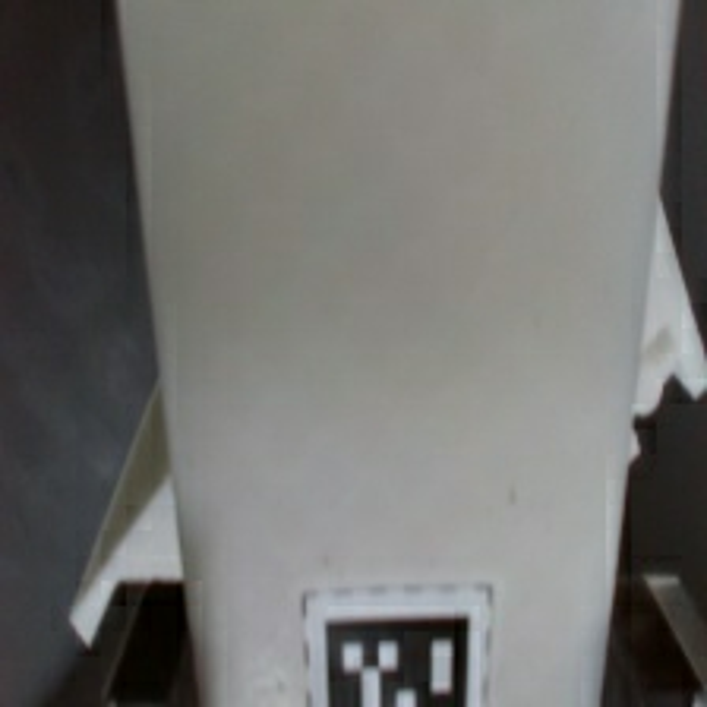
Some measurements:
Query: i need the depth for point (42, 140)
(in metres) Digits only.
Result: 0.204
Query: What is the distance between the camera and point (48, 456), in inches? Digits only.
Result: 9.6
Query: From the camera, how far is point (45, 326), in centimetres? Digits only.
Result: 22.7
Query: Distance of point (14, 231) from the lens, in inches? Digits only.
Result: 8.4
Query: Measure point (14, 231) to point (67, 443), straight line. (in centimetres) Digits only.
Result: 6.3
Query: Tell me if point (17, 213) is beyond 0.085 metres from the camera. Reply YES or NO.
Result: YES
